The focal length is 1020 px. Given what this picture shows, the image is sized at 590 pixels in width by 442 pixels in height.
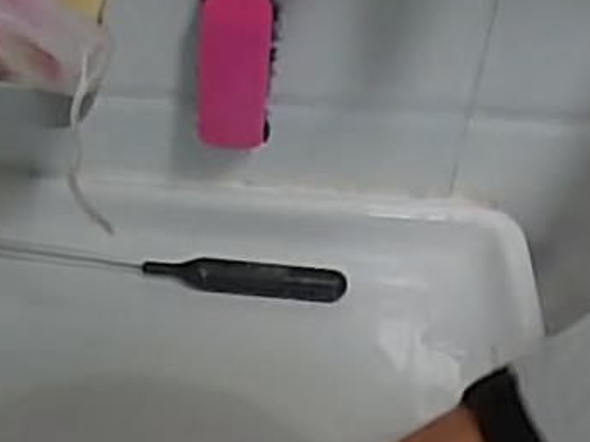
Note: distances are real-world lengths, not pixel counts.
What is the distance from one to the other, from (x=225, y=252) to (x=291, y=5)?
17.0 centimetres

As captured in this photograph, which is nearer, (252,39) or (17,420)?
(252,39)

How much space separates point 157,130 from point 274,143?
0.074m

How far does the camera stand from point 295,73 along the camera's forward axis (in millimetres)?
596

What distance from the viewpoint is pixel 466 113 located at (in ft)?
2.054

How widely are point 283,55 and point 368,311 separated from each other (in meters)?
0.170

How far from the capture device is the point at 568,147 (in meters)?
0.642

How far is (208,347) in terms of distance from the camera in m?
0.632

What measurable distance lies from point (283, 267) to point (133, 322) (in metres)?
0.097

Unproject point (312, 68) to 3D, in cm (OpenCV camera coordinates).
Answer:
(1.0, -8.9, 59.3)

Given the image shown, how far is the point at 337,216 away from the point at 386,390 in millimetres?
110

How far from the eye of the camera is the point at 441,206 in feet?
2.178

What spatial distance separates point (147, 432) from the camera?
0.611 metres

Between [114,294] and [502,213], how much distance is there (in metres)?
0.248

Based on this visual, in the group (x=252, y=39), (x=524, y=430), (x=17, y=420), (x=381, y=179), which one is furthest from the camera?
(x=381, y=179)

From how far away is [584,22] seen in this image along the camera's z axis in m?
0.564

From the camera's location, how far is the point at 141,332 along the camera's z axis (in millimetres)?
627

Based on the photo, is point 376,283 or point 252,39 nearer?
point 252,39

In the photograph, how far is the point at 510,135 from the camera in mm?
639

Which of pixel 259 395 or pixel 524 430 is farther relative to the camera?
pixel 259 395

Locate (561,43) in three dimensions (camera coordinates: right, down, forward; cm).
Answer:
(15.1, -10.1, 58.0)

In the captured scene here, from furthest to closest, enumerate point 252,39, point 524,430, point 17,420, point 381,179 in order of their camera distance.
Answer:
point 381,179, point 17,420, point 252,39, point 524,430

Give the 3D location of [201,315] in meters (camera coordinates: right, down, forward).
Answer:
(-0.058, 0.057, 0.637)
